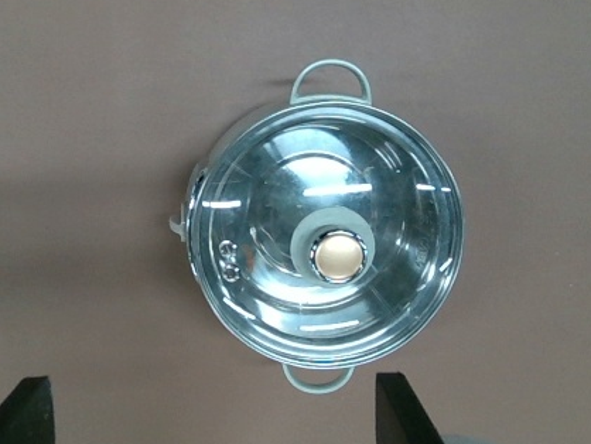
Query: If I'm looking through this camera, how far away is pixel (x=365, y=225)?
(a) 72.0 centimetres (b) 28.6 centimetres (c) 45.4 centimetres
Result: (c) 45.4 centimetres
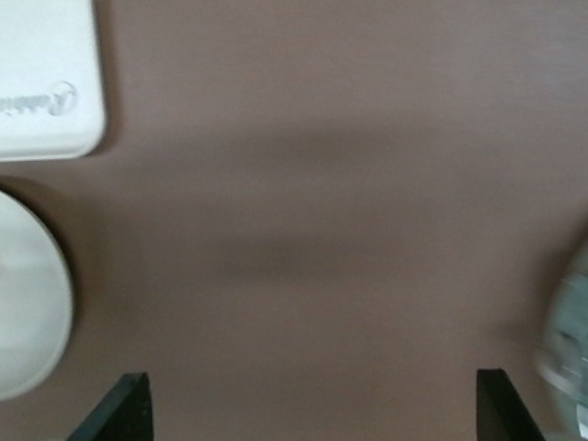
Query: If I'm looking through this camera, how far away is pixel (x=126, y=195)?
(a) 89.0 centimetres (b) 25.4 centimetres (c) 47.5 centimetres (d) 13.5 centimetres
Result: (c) 47.5 centimetres
